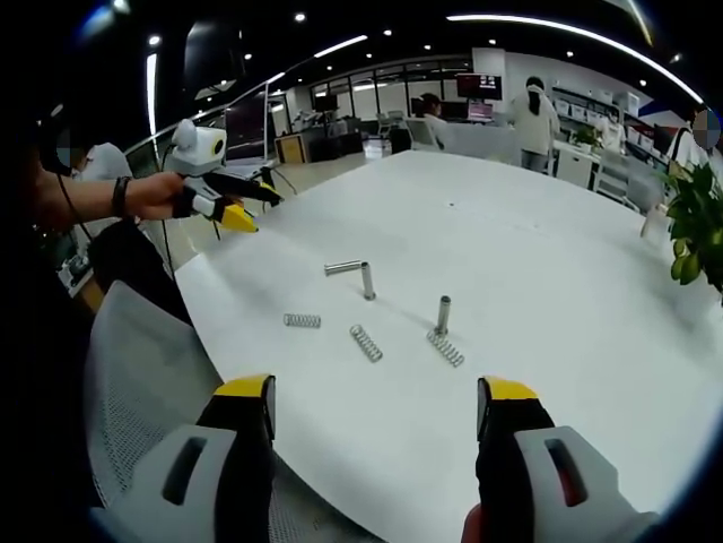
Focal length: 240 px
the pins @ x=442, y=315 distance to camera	9.9 inches
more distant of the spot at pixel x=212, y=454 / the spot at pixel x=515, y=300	The spot at pixel x=515, y=300
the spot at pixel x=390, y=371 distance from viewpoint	9.7 inches
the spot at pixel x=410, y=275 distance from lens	14.3 inches
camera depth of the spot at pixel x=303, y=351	11.0 inches
